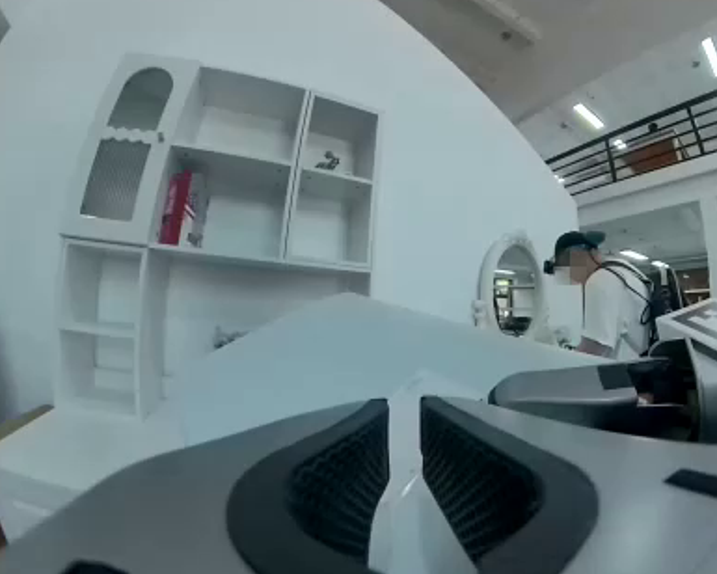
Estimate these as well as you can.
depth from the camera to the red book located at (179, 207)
The z-distance from the camera to the red book located at (179, 207) is 0.81m.
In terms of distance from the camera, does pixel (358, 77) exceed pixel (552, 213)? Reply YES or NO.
NO
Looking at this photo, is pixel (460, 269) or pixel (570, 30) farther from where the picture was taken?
Comparing pixel (460, 269) with pixel (570, 30), the object at greater depth is pixel (570, 30).
